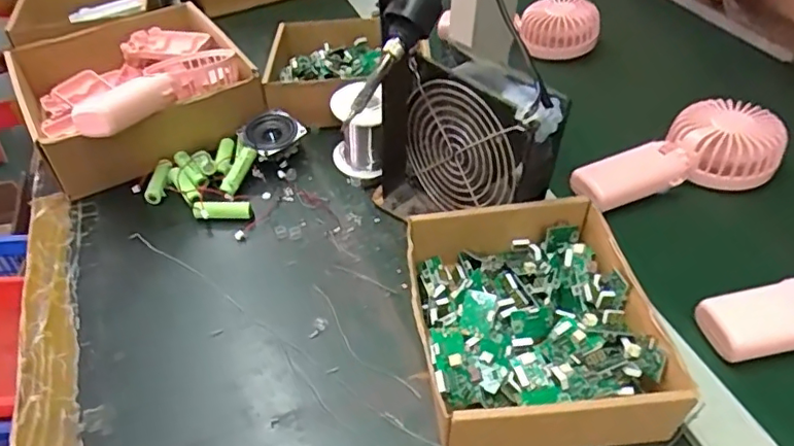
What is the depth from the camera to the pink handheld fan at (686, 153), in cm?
50.5
